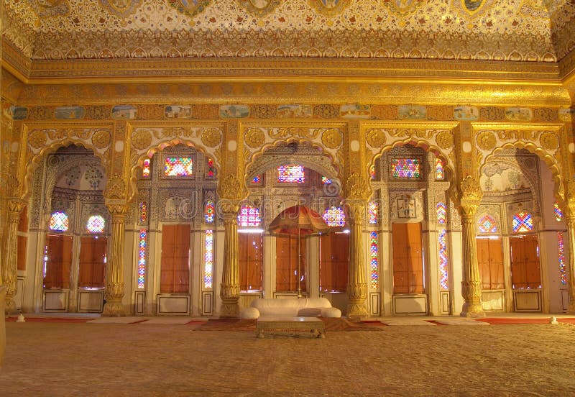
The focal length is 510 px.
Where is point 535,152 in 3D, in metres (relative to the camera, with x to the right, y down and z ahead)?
(5.74, -1.06, 11.81)

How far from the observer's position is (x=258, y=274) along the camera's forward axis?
13914 millimetres

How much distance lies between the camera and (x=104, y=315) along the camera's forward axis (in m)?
11.1

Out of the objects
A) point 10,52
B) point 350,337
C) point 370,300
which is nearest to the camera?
point 350,337

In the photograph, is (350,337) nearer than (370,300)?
Yes

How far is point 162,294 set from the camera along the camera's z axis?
13.7 meters

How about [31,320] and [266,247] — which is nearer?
[31,320]

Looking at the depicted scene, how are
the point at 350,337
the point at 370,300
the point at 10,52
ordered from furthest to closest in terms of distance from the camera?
the point at 370,300 > the point at 10,52 > the point at 350,337

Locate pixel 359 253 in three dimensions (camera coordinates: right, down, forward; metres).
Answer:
(1.60, 1.22, 11.30)

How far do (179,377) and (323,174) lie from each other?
10152 millimetres

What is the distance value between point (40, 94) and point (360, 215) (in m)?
7.78

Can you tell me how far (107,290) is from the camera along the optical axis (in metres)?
11.1

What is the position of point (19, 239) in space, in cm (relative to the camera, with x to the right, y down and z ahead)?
(-675, 102, 1284)

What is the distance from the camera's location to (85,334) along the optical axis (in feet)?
24.8

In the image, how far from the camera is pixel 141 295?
1366 cm

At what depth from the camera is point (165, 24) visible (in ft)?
36.9

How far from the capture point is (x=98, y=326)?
30.3 ft

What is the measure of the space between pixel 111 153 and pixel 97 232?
3.84m

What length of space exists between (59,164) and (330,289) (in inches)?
321

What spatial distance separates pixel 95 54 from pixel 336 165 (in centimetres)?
592

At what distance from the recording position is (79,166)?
47.8 feet

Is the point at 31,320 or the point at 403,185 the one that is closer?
the point at 31,320

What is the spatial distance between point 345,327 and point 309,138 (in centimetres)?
464
